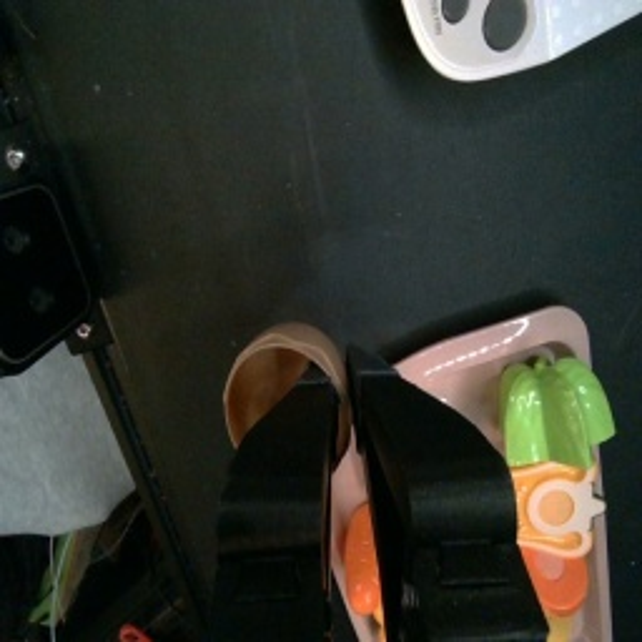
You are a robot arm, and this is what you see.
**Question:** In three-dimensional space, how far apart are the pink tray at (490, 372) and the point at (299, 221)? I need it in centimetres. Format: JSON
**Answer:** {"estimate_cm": 10.7}

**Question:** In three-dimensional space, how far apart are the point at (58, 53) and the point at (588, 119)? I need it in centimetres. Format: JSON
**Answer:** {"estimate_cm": 21.2}

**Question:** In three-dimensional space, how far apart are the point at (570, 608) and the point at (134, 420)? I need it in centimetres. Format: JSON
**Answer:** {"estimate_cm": 24.2}

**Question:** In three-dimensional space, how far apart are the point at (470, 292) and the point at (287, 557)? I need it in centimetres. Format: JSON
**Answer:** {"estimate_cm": 14.0}

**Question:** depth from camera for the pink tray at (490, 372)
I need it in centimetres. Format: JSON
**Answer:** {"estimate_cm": 19.1}

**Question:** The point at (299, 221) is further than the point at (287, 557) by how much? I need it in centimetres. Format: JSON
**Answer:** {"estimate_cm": 9.7}

